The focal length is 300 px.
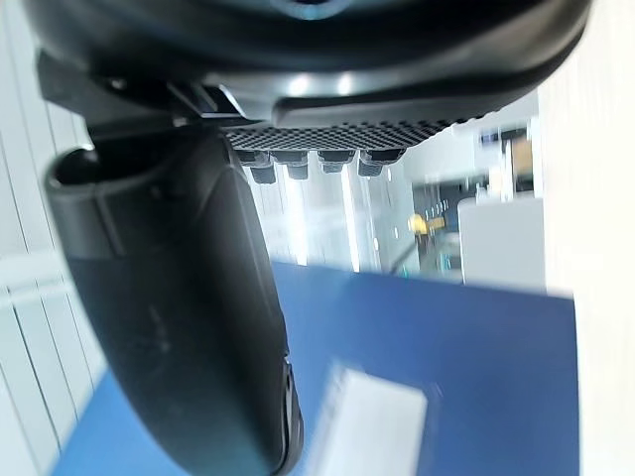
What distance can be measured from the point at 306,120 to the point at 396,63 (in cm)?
2.0

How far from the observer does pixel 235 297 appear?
6.3 centimetres

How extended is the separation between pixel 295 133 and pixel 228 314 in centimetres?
4.4

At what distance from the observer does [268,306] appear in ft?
0.249

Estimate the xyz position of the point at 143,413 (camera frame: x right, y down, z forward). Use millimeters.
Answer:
(-38, 37, 64)

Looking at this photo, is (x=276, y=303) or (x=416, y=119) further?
(x=276, y=303)

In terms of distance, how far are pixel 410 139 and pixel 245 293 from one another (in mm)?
56

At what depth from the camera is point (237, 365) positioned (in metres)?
0.065

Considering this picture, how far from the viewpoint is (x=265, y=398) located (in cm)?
7.6

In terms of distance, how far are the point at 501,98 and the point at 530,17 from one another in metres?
0.013

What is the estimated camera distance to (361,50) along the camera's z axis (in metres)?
0.047

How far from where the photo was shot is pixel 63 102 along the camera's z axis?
0.047 m

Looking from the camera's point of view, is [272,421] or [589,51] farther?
[589,51]

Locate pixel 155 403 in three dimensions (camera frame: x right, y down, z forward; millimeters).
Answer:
(-35, 34, 63)

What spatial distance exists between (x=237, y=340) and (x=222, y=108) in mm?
47

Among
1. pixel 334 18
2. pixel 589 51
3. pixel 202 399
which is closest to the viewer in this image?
pixel 334 18

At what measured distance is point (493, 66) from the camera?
50mm

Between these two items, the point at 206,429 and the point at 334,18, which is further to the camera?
the point at 206,429

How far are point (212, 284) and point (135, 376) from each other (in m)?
0.025

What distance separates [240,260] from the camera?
64 millimetres

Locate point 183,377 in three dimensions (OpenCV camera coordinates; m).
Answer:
(-0.028, 0.028, 0.061)

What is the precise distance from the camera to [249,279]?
2.64 inches

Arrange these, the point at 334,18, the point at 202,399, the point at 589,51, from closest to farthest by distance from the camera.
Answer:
the point at 334,18 → the point at 202,399 → the point at 589,51
